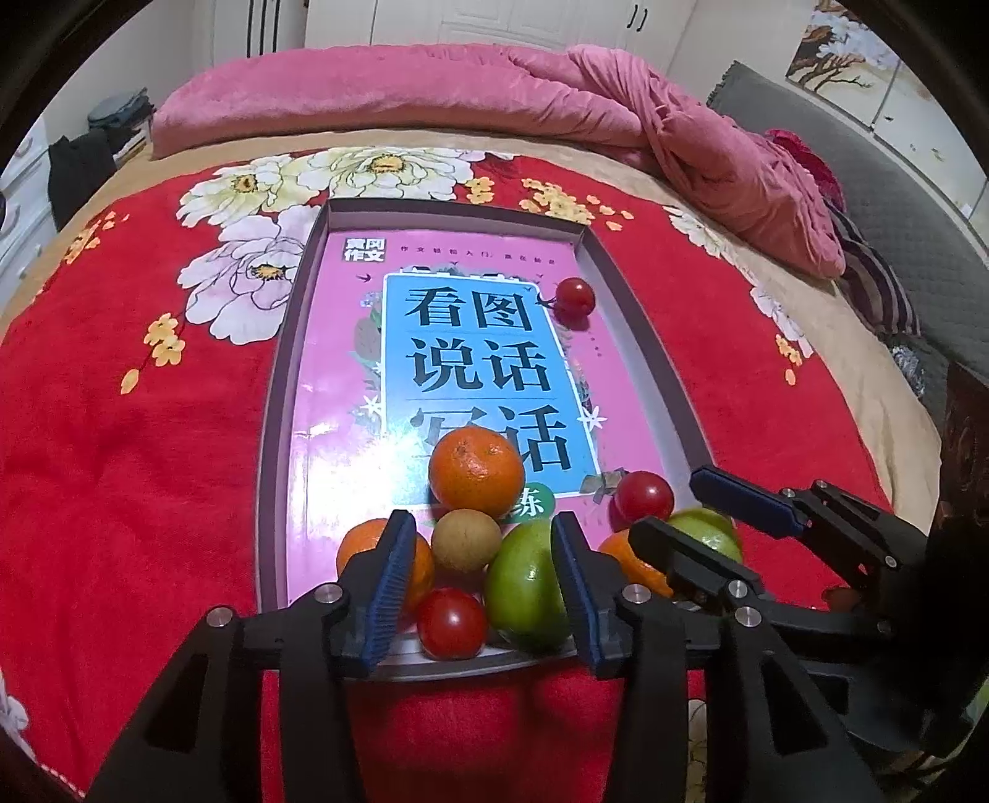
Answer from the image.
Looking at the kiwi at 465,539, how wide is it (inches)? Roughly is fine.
approximately 1 inch
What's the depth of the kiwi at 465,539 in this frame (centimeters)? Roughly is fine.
approximately 14 centimeters
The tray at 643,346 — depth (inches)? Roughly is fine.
approximately 10 inches
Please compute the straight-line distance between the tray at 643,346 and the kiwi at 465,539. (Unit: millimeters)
approximately 191 millimeters
